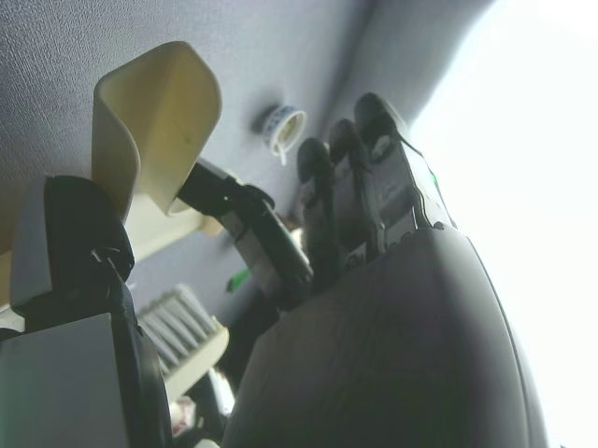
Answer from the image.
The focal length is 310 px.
Operator: Depth reading at the surface at (348, 20) in inches? Roughly is fine. Return JSON.
Robot: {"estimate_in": 10}
Operator: Is the camera more than 5 inches away from the surface at (534, 203)? Return JSON.
Robot: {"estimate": true}
Operator: What's the camera depth reading for the surface at (562, 185) in inches? Roughly is fine. Return JSON.
Robot: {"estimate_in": 12}
Operator: Say which is more distant from the camera: the surface at (114, 31) or the surface at (32, 20). Return JSON.
Robot: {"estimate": "surface at (114, 31)"}
Operator: Distance from camera to the surface at (272, 161): does it exceed 5 inches? Return JSON.
Robot: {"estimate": true}
Operator: Q: distance between the surface at (562, 185) and the surface at (47, 107) in inches? Roughly is fine. Return JSON.
Robot: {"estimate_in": 15}
Operator: Please tell me the depth of the surface at (47, 107) as seen from the camera. Measure in inches. Roughly is fine. Return JSON.
Robot: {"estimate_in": 4}
